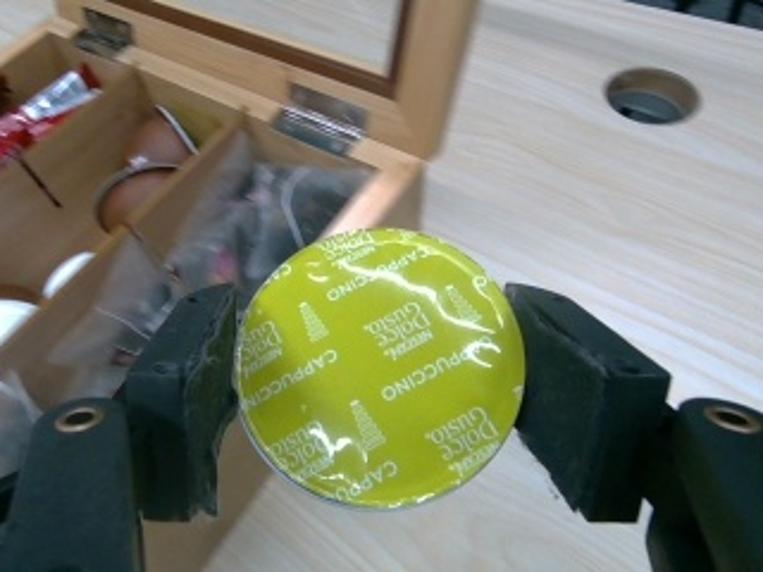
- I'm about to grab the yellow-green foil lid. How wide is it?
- 4.9 cm
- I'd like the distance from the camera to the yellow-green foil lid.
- 8.8 cm
